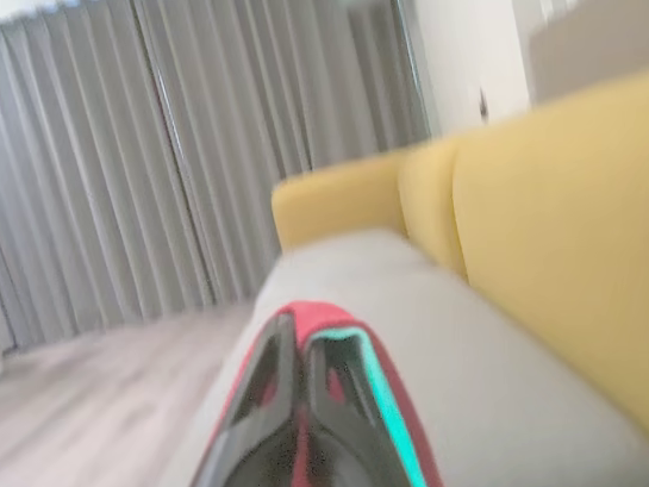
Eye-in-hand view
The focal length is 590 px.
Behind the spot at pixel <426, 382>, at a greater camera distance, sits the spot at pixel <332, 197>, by 2.10 m.
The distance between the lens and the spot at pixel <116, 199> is 3.76 m.
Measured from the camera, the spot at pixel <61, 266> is 3.81 m away.
